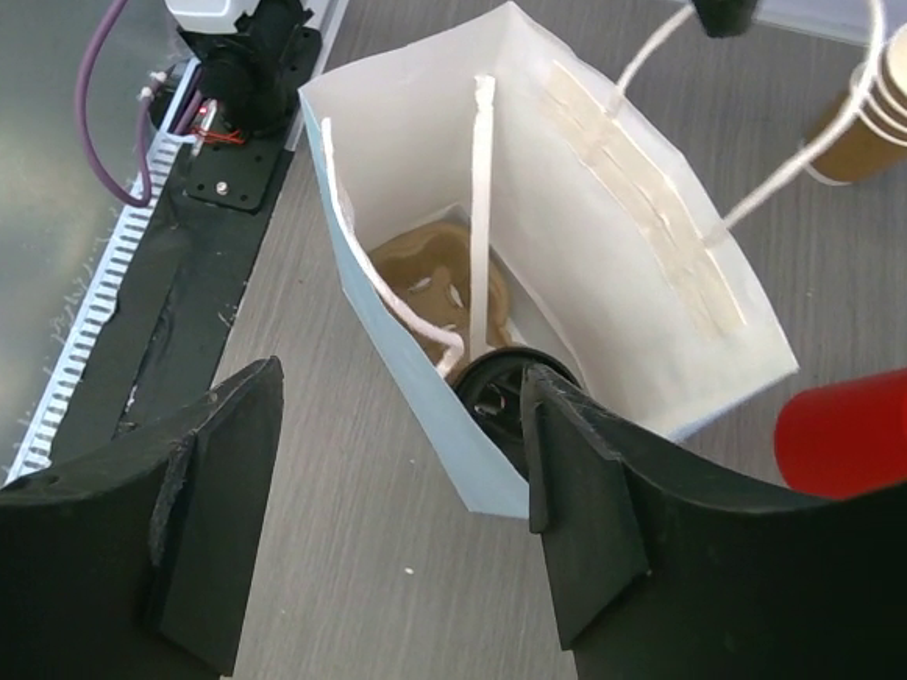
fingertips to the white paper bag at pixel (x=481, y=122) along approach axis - 21.1 centimetres
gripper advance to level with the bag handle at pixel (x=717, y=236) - 10.7 centimetres
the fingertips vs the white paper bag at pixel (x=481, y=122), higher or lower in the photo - Lower
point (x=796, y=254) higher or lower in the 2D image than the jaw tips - Higher
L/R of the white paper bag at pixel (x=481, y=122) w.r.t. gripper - Right
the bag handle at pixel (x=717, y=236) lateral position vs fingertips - Right 13.3 centimetres
